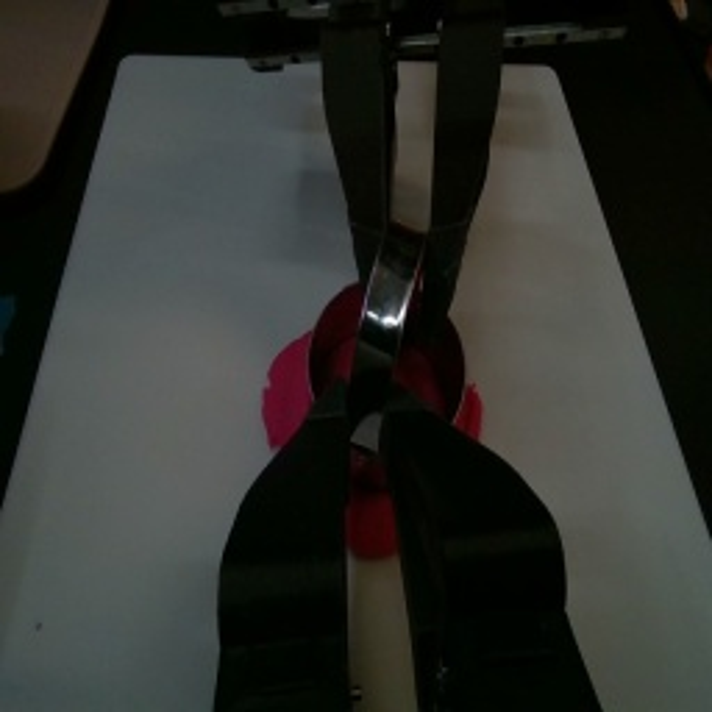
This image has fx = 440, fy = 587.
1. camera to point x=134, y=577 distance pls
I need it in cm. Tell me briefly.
13.2 cm.
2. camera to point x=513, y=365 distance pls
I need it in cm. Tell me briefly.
16.2 cm.
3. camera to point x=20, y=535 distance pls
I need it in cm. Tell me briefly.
13.3 cm.
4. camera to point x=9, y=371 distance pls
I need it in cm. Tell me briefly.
15.3 cm.
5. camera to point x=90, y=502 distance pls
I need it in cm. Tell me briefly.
13.7 cm.
